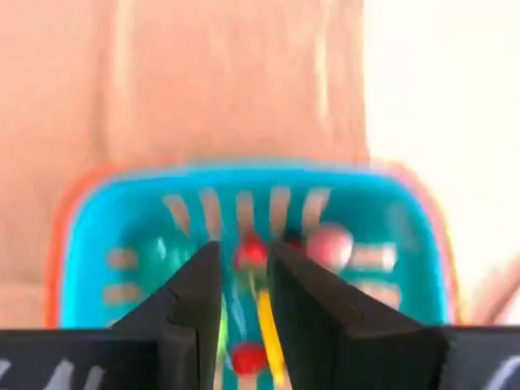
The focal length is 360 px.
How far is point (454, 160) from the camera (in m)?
0.285
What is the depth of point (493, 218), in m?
0.275
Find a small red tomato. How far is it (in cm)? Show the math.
Location: (249, 358)
Edge pixels: (232, 361), (265, 355)
Size in pixels = sqrt((265 - 232)**2 + (361 - 355)**2) = 34 px
Physical size ~ 2.5 cm
Distance = focal length * physical size / size in pixels = 360 * 2.5 / 34 = 26.5 cm
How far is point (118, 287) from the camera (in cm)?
26.4
